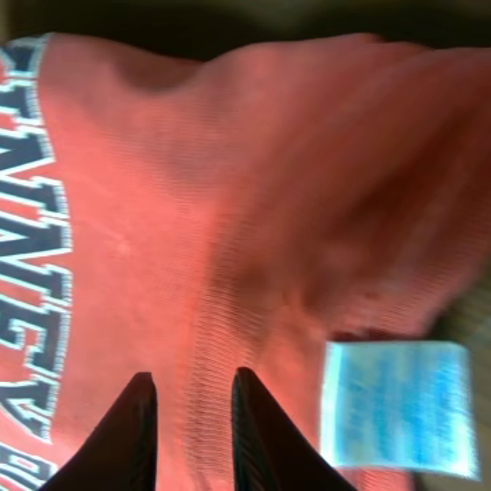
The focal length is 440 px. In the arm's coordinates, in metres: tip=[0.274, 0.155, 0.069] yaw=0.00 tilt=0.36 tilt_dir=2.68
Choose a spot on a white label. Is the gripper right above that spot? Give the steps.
White label: at (397, 407)
Spot straight below the gripper: (222, 347)
Gap right in the image ≈ 0.045 m
Gap up in the image ≈ -0.011 m
Image right, in the arm's axes = (cos(yaw), sin(yaw)) = (cos(0.00), sin(0.00)) = (1.000, 0.000)
Image up, in the arm's axes = (-sin(yaw), cos(yaw)) = (0.000, 1.000)
Move = gap right × image right + gap up × image up = 0.045 × (1.000, 0.000) + (-0.011) × (0.000, 1.000) = (0.045, -0.011) m
Target = tip + move = (0.274, 0.155) + (0.045, -0.011) = (0.319, 0.144) m
Distance to move = √(0.045² + (-0.011)²) = 0.046 m
Lined up (within 0.02 m)? 0.046 ≥ 0.02, so no
